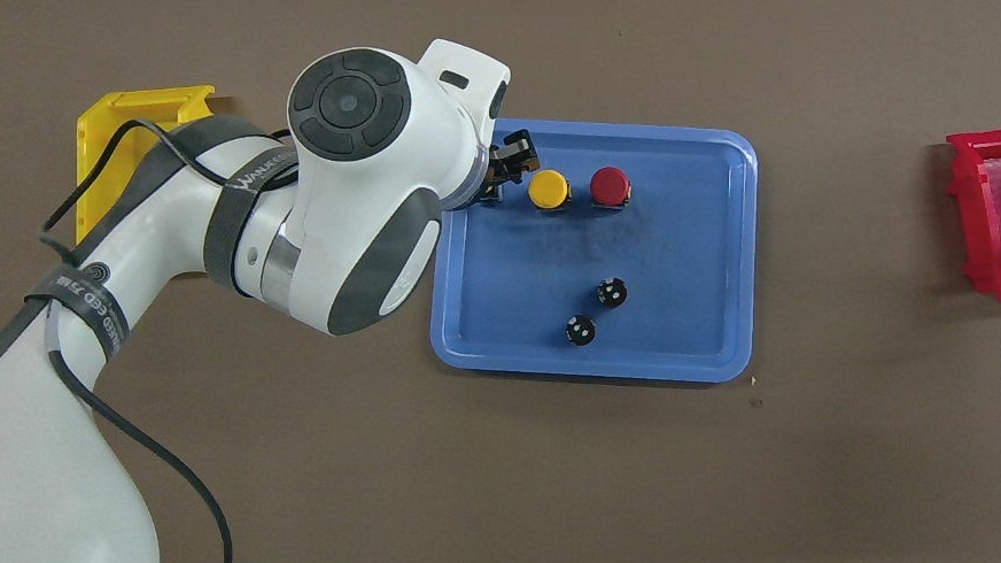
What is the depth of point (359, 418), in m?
0.836
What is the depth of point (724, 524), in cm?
81.7
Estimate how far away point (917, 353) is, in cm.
83.9
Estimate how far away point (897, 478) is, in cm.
82.2
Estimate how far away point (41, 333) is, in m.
0.405
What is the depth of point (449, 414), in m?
0.837
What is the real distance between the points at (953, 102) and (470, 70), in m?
0.562
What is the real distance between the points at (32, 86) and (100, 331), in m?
0.605
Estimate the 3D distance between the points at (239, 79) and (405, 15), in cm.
19.7
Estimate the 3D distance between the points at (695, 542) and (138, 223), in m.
0.610
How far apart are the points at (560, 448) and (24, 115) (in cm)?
70.0
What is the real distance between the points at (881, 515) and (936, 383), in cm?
14.9
